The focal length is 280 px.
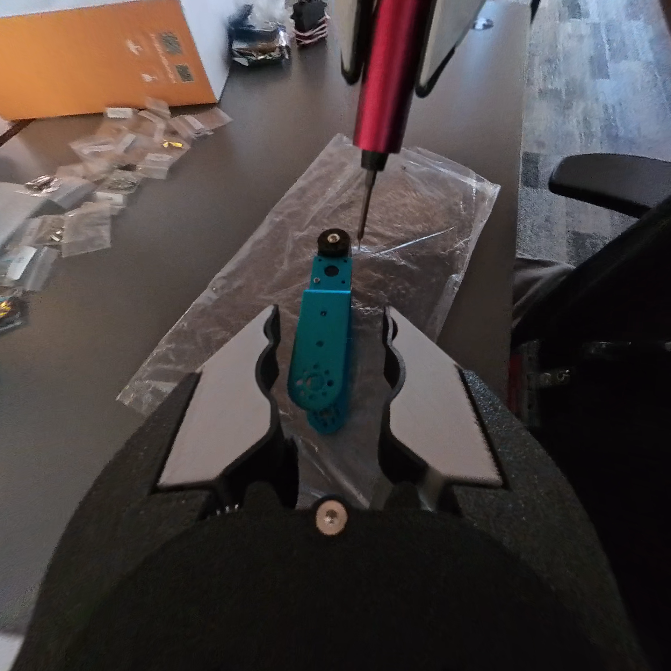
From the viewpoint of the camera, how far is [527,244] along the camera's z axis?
3.799 ft

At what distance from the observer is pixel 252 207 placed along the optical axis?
26.1cm

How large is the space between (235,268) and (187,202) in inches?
4.04

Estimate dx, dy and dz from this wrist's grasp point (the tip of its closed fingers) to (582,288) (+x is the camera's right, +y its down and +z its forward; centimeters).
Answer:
(21.7, -2.7, 9.5)

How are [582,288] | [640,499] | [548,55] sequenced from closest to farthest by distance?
[640,499] < [582,288] < [548,55]

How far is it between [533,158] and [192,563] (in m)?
1.894

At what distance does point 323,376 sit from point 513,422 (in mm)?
74

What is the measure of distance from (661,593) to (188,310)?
321 mm

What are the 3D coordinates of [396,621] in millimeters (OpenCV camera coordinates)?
(9, 41, 40)

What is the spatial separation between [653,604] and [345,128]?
42.2 cm

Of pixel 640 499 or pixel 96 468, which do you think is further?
pixel 96 468

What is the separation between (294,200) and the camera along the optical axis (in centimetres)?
26.0

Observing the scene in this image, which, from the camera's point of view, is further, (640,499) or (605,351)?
(605,351)

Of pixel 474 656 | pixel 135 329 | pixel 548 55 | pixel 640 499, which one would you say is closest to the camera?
pixel 474 656

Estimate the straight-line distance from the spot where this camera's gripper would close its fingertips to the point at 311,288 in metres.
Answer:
0.018

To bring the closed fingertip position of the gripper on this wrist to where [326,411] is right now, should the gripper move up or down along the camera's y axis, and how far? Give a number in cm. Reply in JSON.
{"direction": "down", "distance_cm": 5.4}

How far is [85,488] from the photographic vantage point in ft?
0.545

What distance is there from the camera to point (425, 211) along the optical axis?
24.3cm

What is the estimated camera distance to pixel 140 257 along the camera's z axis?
24.3 cm

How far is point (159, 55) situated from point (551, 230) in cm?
141.4

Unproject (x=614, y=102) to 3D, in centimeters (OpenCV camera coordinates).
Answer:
(151.8, -126.5, 153.2)

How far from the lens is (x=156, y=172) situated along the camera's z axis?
0.289m

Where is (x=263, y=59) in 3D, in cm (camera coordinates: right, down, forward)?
(-9.3, -35.8, 36.5)

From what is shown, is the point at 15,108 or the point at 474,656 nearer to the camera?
the point at 474,656

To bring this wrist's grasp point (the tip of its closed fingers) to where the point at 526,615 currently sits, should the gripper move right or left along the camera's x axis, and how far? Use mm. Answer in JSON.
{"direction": "right", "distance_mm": 28}

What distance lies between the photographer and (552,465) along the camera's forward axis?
65 mm

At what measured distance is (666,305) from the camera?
0.154 meters
